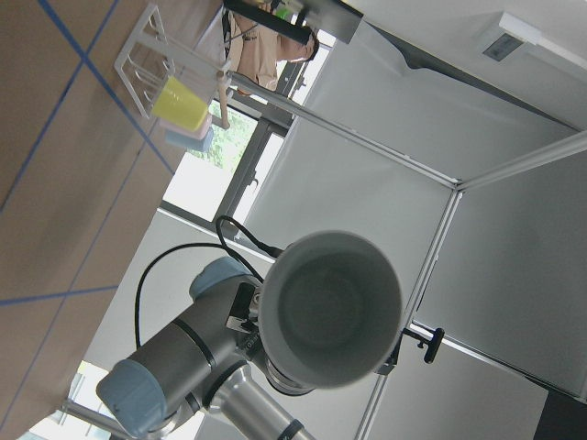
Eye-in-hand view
Input: Depth comparison between pixel 527,101 and pixel 83,89: which is farther?
Output: pixel 527,101
Input: Could you tell me how far apart pixel 527,101 and pixel 262,192 really are in cm?
Output: 202
Input: Where along the depth axis is pixel 102,298, counting from the camera in cm?
Output: 125
